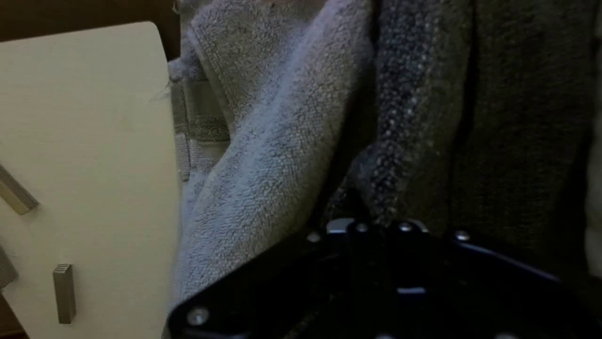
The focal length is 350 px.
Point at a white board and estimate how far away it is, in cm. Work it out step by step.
Pixel: (108, 117)
Edge pixels: (17, 180), (177, 180)
Apparent size = 177 − 17 = 160 px
Real size ≈ 12.8 cm
Depth = focal length × real size / apparent size = 350 × 12.8 / 160 = 28.0 cm
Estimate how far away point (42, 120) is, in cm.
26.3
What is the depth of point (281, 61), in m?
0.219
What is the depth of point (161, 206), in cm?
29.3
